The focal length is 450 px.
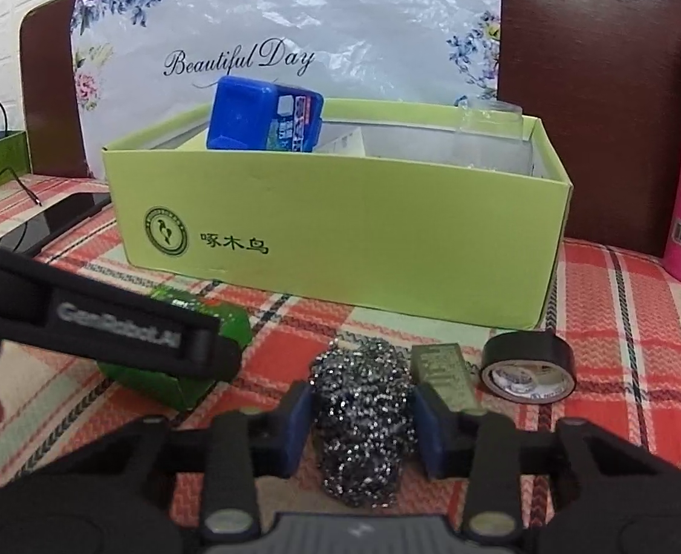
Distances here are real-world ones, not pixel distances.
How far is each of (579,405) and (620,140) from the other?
0.229m

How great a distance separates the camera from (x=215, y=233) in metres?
0.261

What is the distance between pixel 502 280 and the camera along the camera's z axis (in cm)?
21.9

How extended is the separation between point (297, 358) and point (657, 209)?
0.313 metres

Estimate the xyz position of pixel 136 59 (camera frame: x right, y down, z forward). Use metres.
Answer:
(-0.223, -0.235, 0.412)

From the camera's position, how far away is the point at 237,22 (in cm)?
36.2

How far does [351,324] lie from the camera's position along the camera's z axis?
0.800ft

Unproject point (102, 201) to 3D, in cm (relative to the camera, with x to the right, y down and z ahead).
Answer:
(-23.7, -7.5, 39.9)

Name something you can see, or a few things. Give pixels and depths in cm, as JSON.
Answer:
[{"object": "small olive rectangular packet", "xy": [444, 375], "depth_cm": 18.0}]

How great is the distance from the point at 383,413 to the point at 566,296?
18.2cm

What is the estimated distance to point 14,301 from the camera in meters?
0.080

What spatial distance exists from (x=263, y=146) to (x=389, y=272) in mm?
110

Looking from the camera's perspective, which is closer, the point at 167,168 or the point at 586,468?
the point at 586,468

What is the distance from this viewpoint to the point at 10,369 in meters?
0.204

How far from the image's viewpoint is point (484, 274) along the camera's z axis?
0.220 m

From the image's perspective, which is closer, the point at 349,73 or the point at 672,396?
the point at 672,396

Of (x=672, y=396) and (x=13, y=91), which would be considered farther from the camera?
(x=13, y=91)

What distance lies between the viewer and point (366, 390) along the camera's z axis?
0.136m
